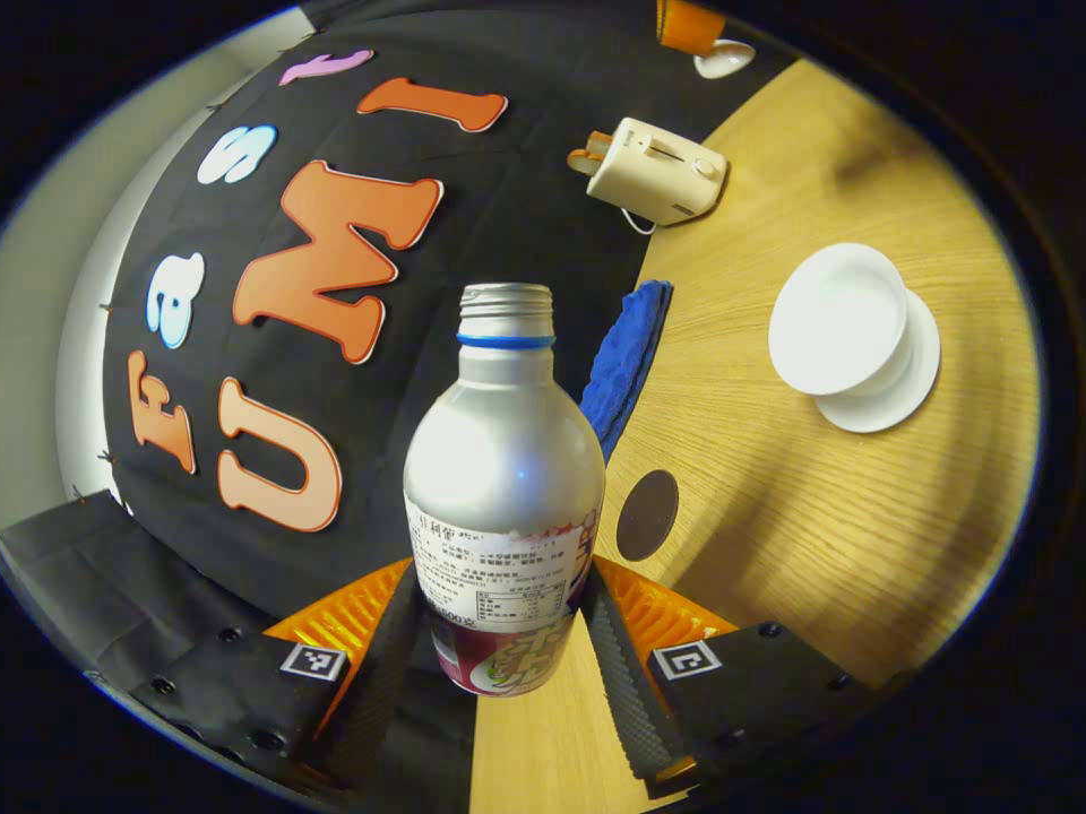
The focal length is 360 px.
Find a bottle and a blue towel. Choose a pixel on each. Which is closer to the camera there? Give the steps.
Bottle: at (506, 459), depth ≈ 8.7 cm
Blue towel: at (626, 352), depth ≈ 44.4 cm
Depths: 8.7 < 44.4
Closer: bottle
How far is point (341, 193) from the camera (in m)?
0.463
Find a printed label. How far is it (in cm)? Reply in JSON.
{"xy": [500, 580], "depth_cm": 9.0}
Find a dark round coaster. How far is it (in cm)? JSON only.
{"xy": [646, 518], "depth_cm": 29.5}
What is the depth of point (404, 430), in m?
0.550
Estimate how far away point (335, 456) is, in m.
0.558
